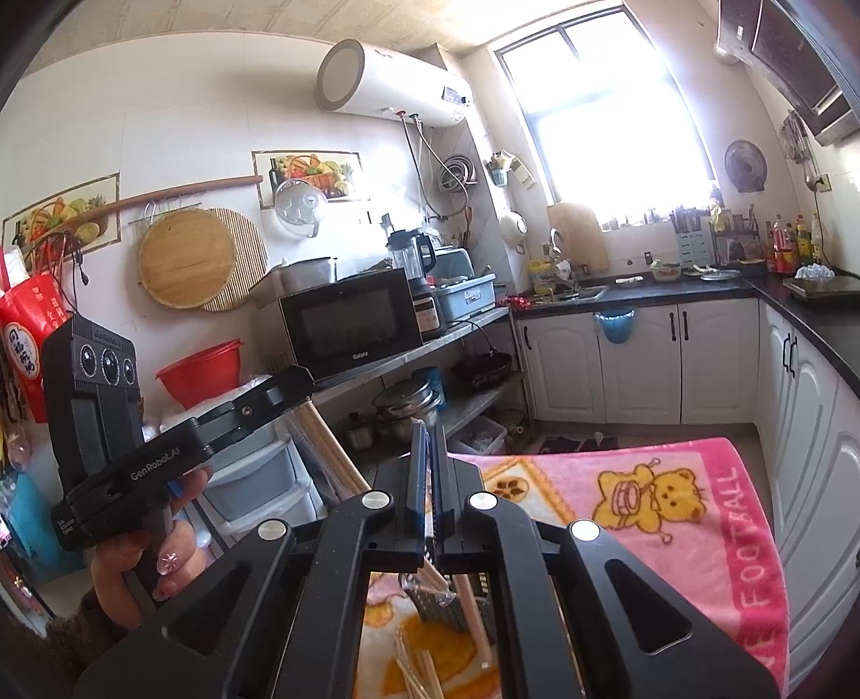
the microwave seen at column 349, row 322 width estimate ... 255 millimeters
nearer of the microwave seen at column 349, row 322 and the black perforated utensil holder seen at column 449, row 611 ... the black perforated utensil holder
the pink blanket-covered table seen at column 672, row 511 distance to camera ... 383 millimeters
